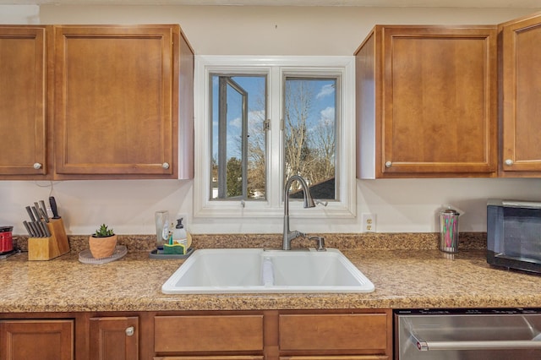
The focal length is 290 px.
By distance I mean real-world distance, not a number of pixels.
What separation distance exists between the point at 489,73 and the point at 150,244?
2.03 m

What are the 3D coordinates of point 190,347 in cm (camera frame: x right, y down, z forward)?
(-29, 61, 107)

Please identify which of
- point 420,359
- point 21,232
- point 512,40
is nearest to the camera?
point 420,359

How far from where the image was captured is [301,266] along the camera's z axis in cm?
165

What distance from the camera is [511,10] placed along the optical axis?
178 centimetres

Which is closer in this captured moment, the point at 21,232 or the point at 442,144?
the point at 442,144

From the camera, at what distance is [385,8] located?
1771mm

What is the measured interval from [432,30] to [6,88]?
2.08m

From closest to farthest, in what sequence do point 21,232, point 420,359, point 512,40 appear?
1. point 420,359
2. point 512,40
3. point 21,232

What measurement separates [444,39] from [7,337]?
88.3 inches

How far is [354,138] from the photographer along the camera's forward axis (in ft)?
5.79

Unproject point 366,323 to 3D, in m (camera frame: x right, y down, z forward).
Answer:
(0.35, 0.53, 1.08)

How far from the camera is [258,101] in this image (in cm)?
184

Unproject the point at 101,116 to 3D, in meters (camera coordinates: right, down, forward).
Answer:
(-0.81, -0.31, 1.41)

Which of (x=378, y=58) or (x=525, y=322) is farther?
(x=378, y=58)

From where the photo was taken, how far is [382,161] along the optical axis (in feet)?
4.71

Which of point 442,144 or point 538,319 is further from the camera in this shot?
point 442,144

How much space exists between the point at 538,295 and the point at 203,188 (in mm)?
1606

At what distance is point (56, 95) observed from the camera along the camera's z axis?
1.41 meters

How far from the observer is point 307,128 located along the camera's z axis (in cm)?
186

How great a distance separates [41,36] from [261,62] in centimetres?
111

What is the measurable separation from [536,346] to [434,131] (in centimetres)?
93

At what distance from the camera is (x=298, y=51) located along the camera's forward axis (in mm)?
1775
